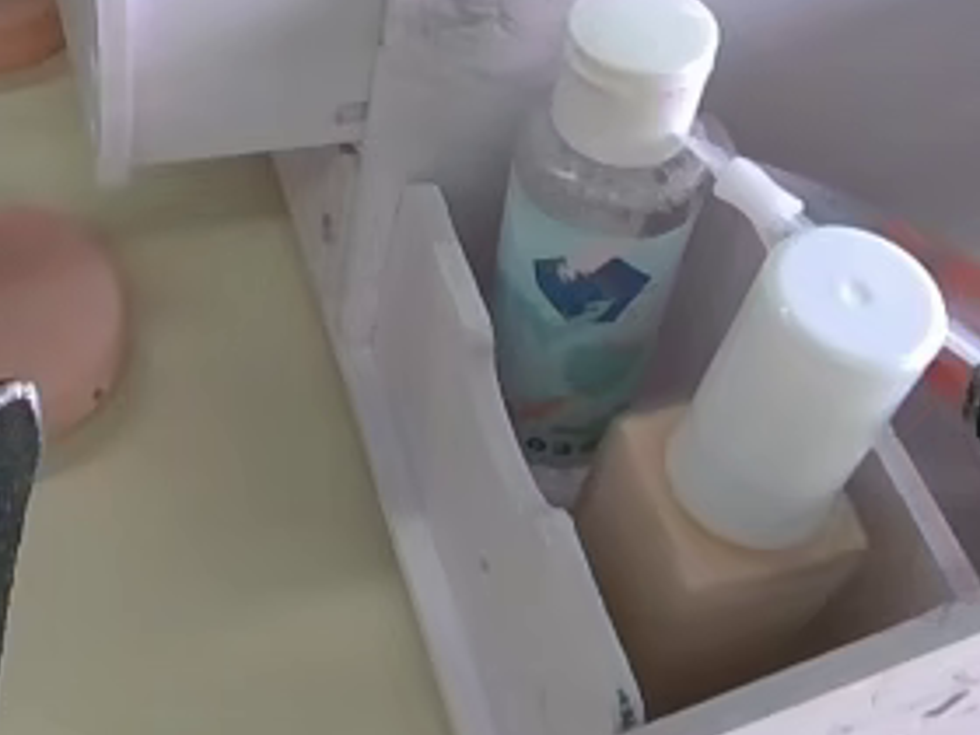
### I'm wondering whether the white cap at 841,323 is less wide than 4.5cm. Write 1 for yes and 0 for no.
1

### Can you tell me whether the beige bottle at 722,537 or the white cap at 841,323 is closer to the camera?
white cap

